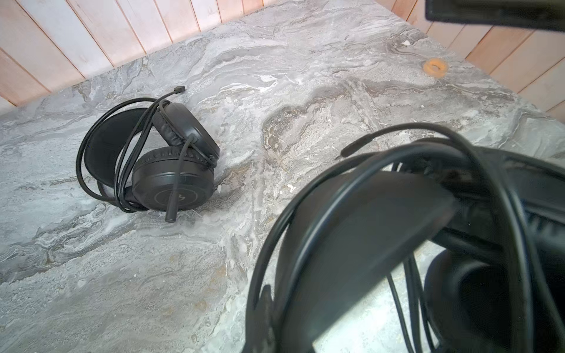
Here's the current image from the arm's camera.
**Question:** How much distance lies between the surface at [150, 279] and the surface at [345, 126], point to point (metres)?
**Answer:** 0.395 meters

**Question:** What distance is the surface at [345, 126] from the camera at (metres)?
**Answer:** 0.380 meters

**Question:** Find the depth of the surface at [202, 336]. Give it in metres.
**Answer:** 0.249 meters

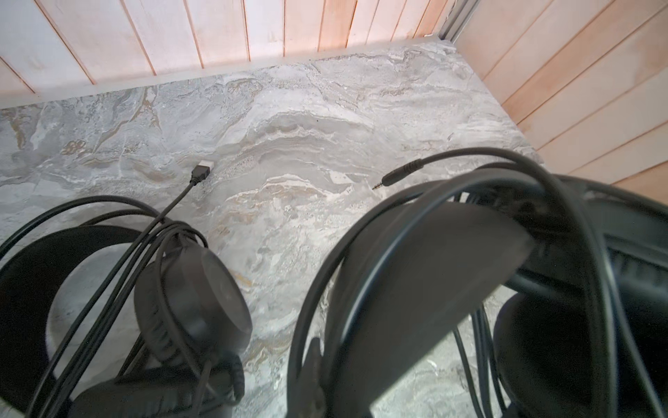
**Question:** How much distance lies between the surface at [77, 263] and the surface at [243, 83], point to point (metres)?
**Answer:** 0.294 meters

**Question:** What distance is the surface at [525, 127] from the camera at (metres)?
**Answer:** 0.517 meters

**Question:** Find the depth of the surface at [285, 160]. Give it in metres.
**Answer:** 0.332 meters

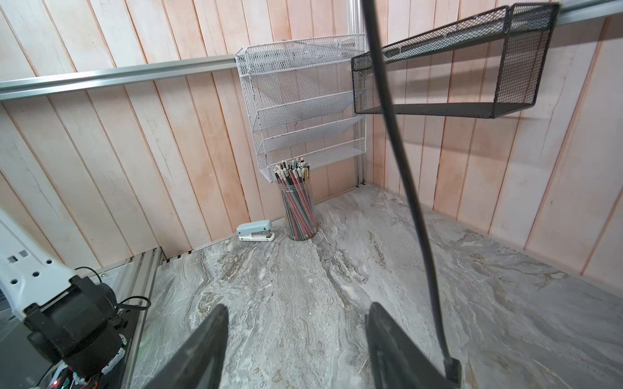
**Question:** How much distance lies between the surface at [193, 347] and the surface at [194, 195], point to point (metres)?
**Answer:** 0.655 meters

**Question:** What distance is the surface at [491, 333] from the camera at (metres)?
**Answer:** 0.311 meters

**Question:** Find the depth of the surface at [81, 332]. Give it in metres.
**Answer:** 0.295 meters

